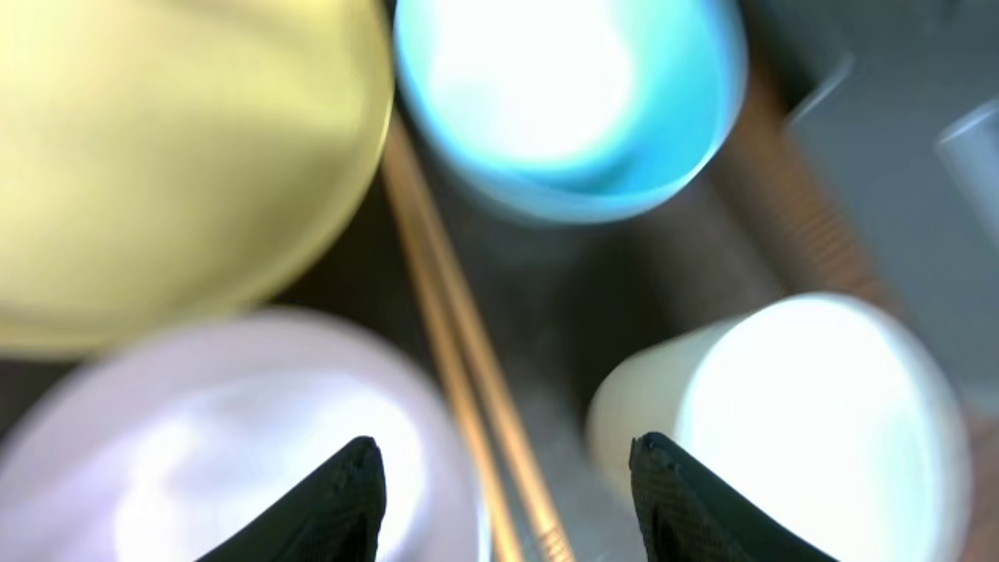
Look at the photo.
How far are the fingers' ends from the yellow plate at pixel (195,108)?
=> 0.172 m.
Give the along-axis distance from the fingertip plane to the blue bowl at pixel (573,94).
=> 0.159 m.
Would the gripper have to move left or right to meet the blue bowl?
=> Right.
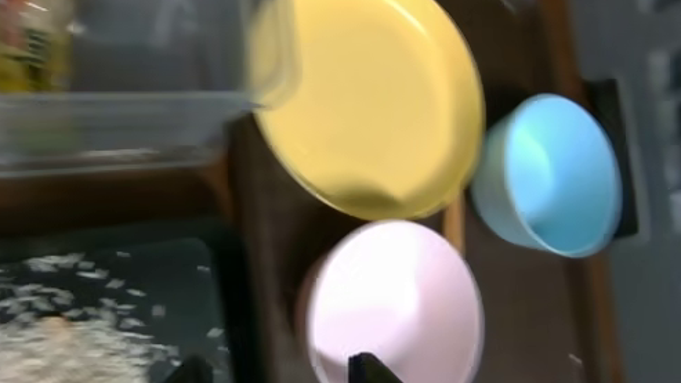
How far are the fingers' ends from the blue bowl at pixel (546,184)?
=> 0.367 m.
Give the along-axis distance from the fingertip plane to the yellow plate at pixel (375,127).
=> 0.250 m.
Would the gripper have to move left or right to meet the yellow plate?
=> Right.
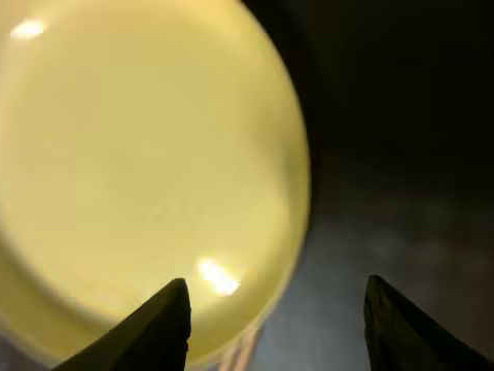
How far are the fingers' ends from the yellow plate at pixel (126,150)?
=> 0.101 m.
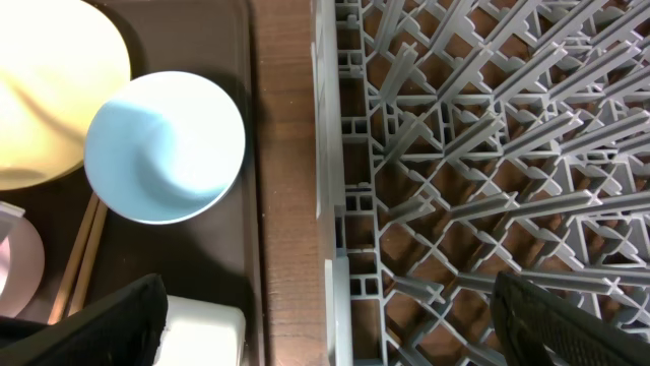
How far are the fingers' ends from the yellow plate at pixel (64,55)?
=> 0.351 m.
